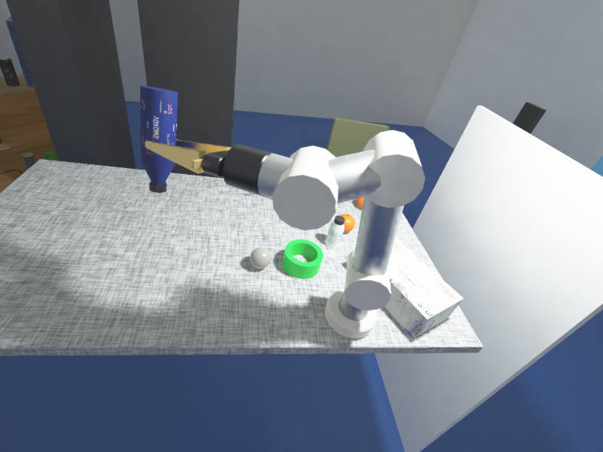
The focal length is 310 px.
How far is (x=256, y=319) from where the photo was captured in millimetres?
701

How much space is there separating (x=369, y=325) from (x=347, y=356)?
106.0 cm

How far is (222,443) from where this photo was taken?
124.6 centimetres

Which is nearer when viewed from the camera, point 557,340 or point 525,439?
point 557,340

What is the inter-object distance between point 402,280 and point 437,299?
0.294ft

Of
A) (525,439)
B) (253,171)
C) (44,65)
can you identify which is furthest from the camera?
(525,439)

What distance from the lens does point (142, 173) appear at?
1.065 meters

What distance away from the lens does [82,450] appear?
3.770 ft

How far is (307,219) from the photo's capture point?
1.483 ft

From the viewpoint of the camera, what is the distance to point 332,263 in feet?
2.926

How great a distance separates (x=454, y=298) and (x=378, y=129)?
1.829 meters

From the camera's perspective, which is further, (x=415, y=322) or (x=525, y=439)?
(x=525, y=439)

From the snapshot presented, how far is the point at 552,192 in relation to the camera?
31.30 inches

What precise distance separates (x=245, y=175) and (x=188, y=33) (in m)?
1.676

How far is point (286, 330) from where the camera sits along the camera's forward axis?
2.275 feet

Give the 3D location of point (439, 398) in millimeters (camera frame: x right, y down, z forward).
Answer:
(518, 645, 1153)

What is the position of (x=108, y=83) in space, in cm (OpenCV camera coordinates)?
(-96.9, -71.9, 155.0)
